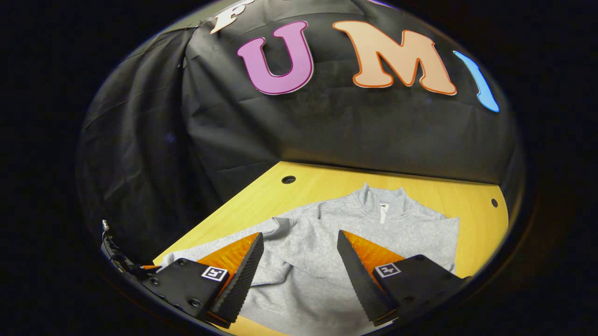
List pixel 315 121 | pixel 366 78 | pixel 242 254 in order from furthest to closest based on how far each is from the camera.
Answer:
pixel 315 121 → pixel 366 78 → pixel 242 254

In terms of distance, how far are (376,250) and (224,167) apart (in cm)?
78.4

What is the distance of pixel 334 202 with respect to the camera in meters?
0.400

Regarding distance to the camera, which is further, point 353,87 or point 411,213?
point 353,87

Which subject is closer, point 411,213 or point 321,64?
point 411,213

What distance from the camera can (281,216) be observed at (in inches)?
15.53

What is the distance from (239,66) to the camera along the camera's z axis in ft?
1.387

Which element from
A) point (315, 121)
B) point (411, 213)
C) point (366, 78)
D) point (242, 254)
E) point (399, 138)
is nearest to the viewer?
point (242, 254)

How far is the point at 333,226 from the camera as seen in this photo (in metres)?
0.334

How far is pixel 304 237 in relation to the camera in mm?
304

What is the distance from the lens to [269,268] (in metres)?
0.234

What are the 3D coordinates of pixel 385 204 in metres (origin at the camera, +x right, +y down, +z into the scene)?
(0.232, 0.100, 0.350)

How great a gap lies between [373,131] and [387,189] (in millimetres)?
213

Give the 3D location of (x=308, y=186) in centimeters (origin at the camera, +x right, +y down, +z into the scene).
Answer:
(3.1, 5.7, 51.1)

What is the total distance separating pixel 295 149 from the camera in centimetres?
61.2

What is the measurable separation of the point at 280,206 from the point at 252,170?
1.163 ft

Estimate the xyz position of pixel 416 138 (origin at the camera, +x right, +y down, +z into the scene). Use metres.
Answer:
(0.371, -0.121, 0.357)

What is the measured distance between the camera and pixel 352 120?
0.441 m

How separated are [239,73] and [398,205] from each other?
2.514 feet

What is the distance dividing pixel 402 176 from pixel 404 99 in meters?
0.296

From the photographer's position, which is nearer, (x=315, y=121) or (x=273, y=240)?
(x=273, y=240)

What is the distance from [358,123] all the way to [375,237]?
381 millimetres

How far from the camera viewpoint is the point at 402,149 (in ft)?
1.321
